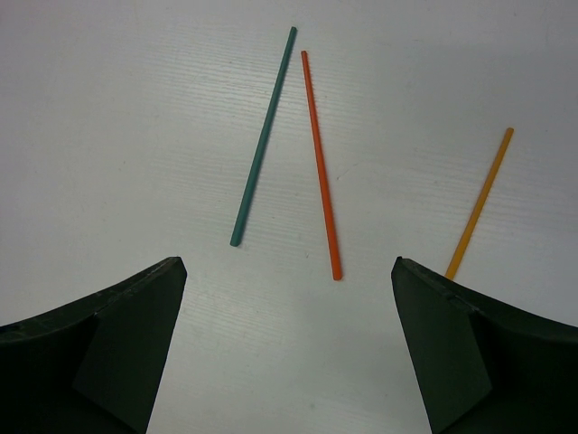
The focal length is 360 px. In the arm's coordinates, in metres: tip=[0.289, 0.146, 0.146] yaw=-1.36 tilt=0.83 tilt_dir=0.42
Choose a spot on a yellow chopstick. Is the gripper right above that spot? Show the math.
Yellow chopstick: at (479, 203)
Where the gripper would land: (328, 233)
Offset right in the image ≈ 0.112 m
Offset up in the image ≈ 0.023 m
Image right, in the arm's axes = (cos(yaw), sin(yaw)) = (cos(-1.36), sin(-1.36)) = (0.209, -0.978)
Image up, in the arm's axes = (-sin(yaw), cos(yaw)) = (0.978, 0.209)
Move = offset right × image right + offset up × image up = 0.112 × (0.209, -0.978) + 0.023 × (0.978, 0.209) = (0.046, -0.105) m
Target = tip + move = (0.289, 0.146) + (0.046, -0.105) = (0.335, 0.041) m
Length of the move = √(0.046² + (-0.105)²) = 0.115 m
Lined up (within 0.02 m)? 0.115 ≥ 0.02, so no
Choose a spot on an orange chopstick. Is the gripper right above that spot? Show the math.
Orange chopstick: at (321, 167)
Where the gripper would land: (328, 233)
Offset right in the image ≈ -0.005 m
Offset up in the image ≈ 0.052 m
Image right, in the arm's axes = (cos(yaw), sin(yaw)) = (cos(-1.36), sin(-1.36)) = (0.209, -0.978)
Image up, in the arm's axes = (-sin(yaw), cos(yaw)) = (0.978, 0.209)
Move = offset right × image right + offset up × image up = -0.005 × (0.209, -0.978) + 0.052 × (0.978, 0.209) = (0.050, 0.016) m
Target = tip + move = (0.289, 0.146) + (0.050, 0.016) = (0.339, 0.162) m
Length of the move = √(0.050² + 0.016²) = 0.052 m
Lined up (within 0.02 m)? 0.052 ≥ 0.02, so no
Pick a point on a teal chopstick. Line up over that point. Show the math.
Teal chopstick: at (263, 136)
Where the gripper would land: (328, 233)
Offset right in the image ≈ -0.054 m
Offset up in the image ≈ 0.080 m
Image right, in the arm's axes = (cos(yaw), sin(yaw)) = (cos(-1.36), sin(-1.36)) = (0.209, -0.978)
Image up, in the arm's axes = (-sin(yaw), cos(yaw)) = (0.978, 0.209)
Move = offset right × image right + offset up × image up = -0.054 × (0.209, -0.978) + 0.080 × (0.978, 0.209) = (0.067, 0.070) m
Target = tip + move = (0.289, 0.146) + (0.067, 0.070) = (0.356, 0.216) m
Length of the move = √(0.067² + 0.070²) = 0.097 m
Lined up to begin with (within 0.02 m)? 0.097 ≥ 0.02, so no
